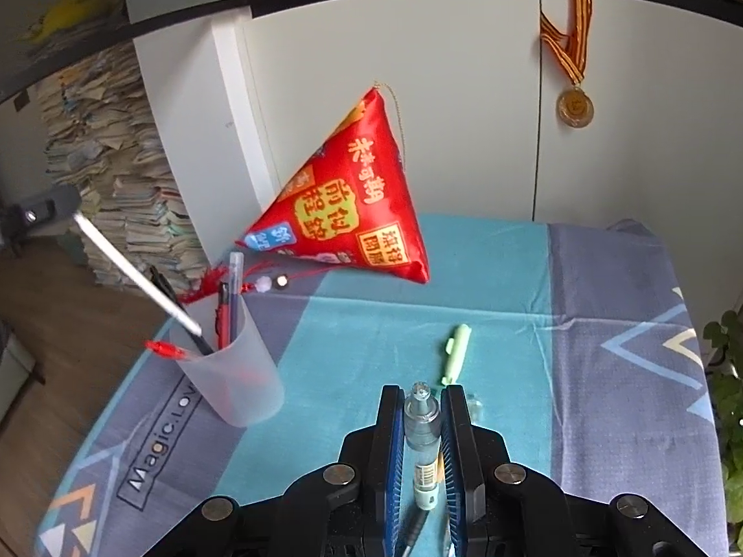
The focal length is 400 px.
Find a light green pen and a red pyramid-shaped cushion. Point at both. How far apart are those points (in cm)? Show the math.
Light green pen: at (457, 353), depth ≈ 34.5 cm
Red pyramid-shaped cushion: at (346, 208), depth ≈ 38.8 cm
Gap in the image plane ≈ 17.3 cm
Depth gap = 38.8 - 34.5 = 4.3 cm
Straight-line distance = √(gap in the image plane² + depth gap²) = √(17.3² + 4.3²) = 17.8 cm
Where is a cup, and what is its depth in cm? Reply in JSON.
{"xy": [232, 379], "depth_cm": 27.3}
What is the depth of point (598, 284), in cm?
40.7
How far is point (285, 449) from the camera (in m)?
0.296
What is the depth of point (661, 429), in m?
0.275
